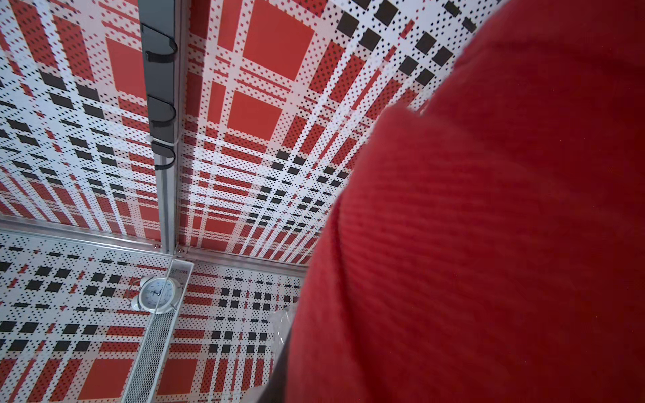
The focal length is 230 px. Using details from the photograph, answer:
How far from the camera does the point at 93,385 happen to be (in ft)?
1.638

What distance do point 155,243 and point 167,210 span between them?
243 mm

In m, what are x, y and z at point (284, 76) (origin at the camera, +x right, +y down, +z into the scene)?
(-0.057, -0.162, 0.321)

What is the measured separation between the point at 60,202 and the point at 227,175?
398mm

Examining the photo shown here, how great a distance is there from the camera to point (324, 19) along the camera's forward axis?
27.1cm

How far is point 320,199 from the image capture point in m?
0.570

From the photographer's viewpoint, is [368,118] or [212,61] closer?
[212,61]

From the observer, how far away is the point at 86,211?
541 mm

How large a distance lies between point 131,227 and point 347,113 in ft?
2.093

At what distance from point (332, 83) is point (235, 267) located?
0.656 meters

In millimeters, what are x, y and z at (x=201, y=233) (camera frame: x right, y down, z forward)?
(-352, 94, 649)

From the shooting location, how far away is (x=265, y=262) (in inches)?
32.20

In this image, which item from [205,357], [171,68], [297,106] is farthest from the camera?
[205,357]

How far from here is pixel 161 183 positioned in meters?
0.424

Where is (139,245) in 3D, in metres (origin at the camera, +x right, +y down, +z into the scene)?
(-0.532, 0.126, 0.648)

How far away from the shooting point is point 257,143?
414mm

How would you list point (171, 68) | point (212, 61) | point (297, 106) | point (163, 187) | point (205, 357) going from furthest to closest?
point (205, 357)
point (163, 187)
point (297, 106)
point (212, 61)
point (171, 68)

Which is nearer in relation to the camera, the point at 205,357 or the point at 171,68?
the point at 171,68

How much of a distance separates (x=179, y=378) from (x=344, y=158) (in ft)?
2.164

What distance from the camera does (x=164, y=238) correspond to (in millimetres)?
587

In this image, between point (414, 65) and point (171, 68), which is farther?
point (414, 65)

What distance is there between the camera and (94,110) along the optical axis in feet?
1.108

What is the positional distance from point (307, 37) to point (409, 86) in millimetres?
167
